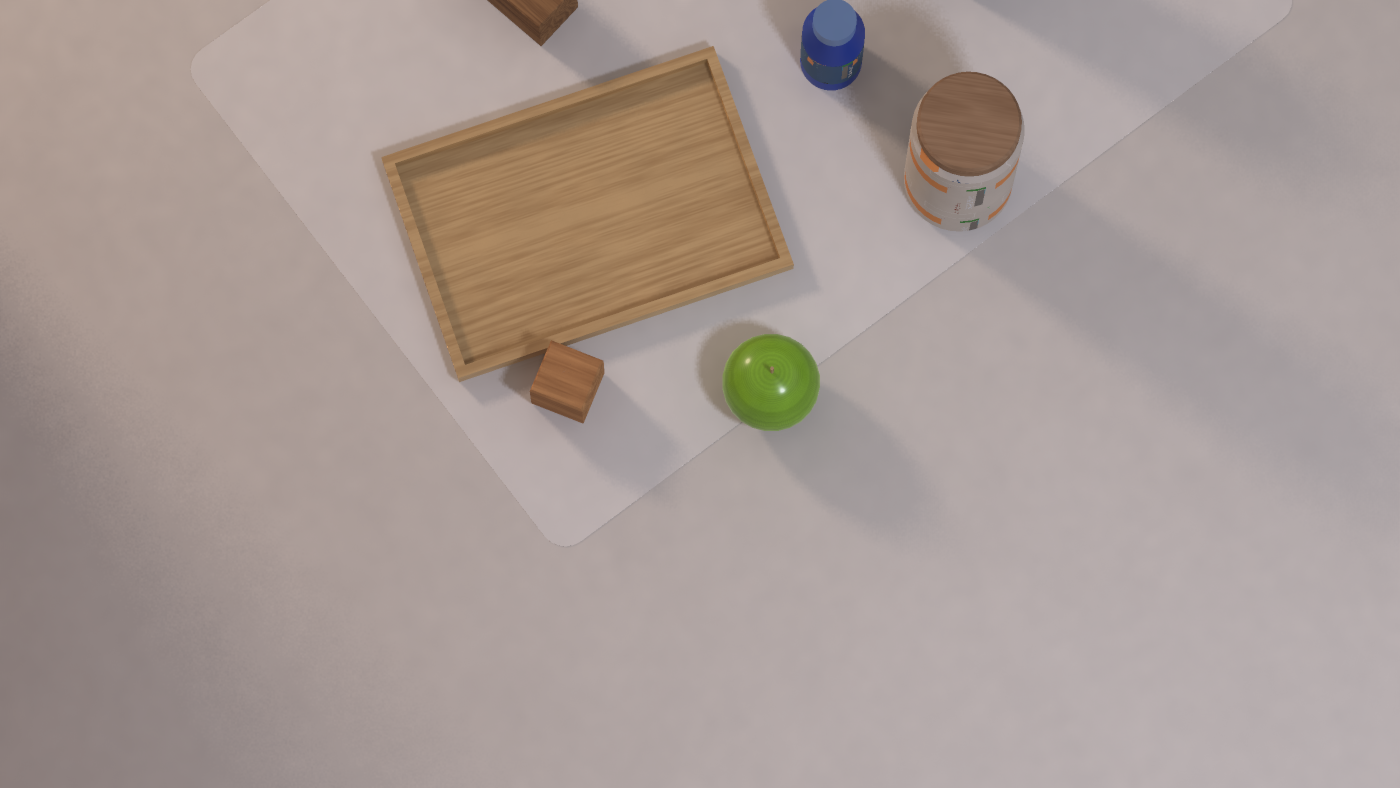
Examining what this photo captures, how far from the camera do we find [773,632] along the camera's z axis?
10.579 ft

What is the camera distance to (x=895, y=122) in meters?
3.308

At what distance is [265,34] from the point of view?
10.902 feet

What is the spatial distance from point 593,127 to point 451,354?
0.633 feet

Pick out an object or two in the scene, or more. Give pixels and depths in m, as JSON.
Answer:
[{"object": "jar", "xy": [963, 151], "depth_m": 3.151}, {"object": "tray", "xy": [587, 213], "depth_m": 3.290}]

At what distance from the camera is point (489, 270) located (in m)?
3.280

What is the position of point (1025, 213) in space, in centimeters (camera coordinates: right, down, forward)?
(22.8, -12.6, 329.4)

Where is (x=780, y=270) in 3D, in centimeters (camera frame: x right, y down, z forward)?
(5.6, -8.6, 327.5)

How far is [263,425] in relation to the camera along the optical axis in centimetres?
325.8

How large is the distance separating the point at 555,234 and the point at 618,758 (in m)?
0.371

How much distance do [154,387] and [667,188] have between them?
383 millimetres

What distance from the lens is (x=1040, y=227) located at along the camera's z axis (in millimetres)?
3291

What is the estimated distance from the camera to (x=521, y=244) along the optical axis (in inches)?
129.31

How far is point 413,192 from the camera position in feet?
10.804

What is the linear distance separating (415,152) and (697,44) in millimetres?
214
